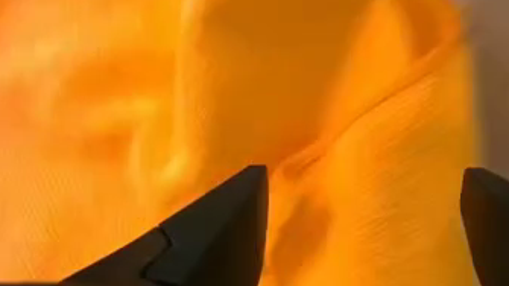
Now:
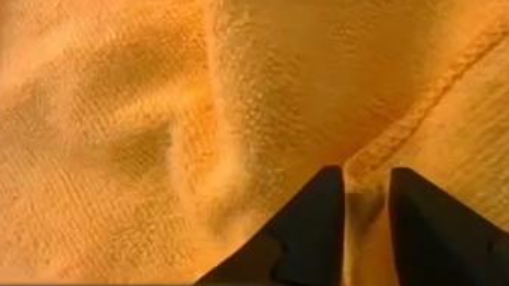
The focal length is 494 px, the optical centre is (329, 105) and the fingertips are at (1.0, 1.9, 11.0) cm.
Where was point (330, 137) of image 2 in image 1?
[261, 149]
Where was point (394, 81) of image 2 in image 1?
[311, 114]
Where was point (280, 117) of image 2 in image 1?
[224, 132]
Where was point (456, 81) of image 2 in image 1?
[354, 122]
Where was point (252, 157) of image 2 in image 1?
[199, 158]
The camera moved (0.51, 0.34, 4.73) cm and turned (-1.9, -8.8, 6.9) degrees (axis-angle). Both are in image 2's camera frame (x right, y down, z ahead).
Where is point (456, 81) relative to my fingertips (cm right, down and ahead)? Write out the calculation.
Same point in image 1: (354, 122)
Lens distortion: small
Without the rotation = (354, 122) rotated by (1.9, 8.8, -6.9) degrees = (432, 98)
Disparity in x = 432 − 456 = -24 px
Pixels from centre = 432 − 329 = 103 px
Depth = (focal length × move right − pixels from centre × move ahead) ÷ disparity = (494 × 0.51 − 103 × 4.73) ÷ (-24) = (251.94 − 487.19) ÷ (-24) = -235.25 ÷ (-24) = 9.8 cm
Right of the camera = (x − centre x) × depth ÷ focal length = (456 − 329) × 9.8 ÷ 494 = 2.5 cm
Down from the camera = (y − centre y) × depth ÷ focal length = (81 − 105) × 9.8 ÷ 494 = -0.5 cm
Offset = (right, down, depth) − fingertips = (2.5, -0.5, 9.8) − (1.0, 1.9, 11.0) = (1.5, -2.4, -1.2) cm
Would the fingertips close on that exact spot? no
